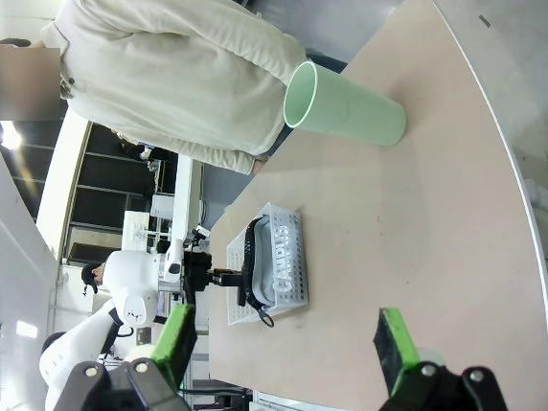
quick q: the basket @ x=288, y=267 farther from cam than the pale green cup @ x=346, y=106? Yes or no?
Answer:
Yes.
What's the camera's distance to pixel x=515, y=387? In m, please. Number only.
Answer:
0.237
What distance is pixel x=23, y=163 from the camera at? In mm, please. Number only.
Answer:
3968
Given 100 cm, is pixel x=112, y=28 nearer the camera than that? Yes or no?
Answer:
Yes.
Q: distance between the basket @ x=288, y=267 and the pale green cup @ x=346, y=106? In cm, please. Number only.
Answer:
32.2
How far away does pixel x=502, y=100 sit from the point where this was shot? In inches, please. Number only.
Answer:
37.7
